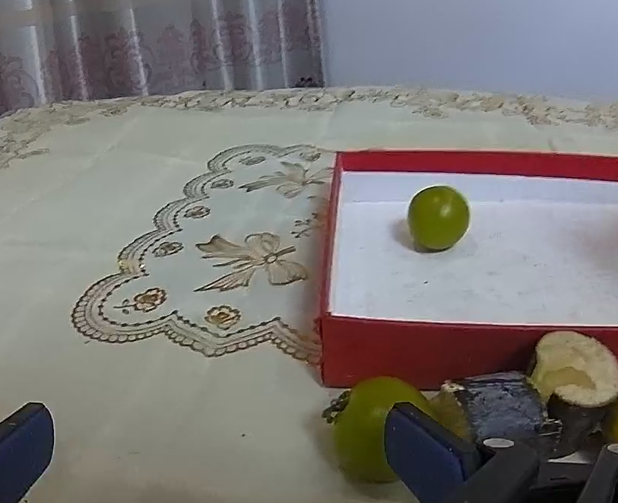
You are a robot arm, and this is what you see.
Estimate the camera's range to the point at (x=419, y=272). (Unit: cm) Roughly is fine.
29 cm
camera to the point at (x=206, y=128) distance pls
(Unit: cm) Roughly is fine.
55 cm
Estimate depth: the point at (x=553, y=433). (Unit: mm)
168 mm
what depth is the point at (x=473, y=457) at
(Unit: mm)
99 mm
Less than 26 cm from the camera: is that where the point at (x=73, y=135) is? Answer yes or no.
No
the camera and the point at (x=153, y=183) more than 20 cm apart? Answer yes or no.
Yes
